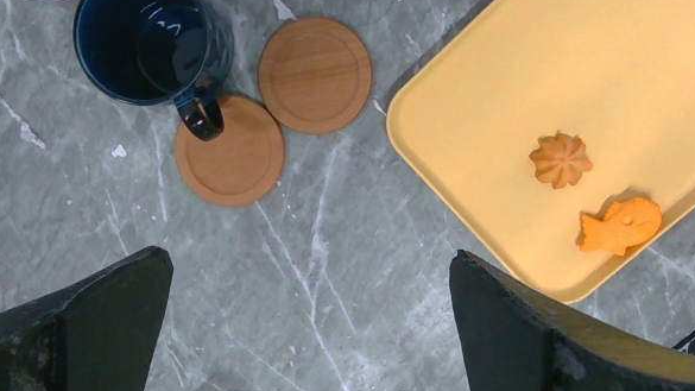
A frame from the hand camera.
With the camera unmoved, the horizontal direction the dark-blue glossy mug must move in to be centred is right.
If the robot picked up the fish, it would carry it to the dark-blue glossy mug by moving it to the left in the frame.
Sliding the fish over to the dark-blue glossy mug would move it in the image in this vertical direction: up.
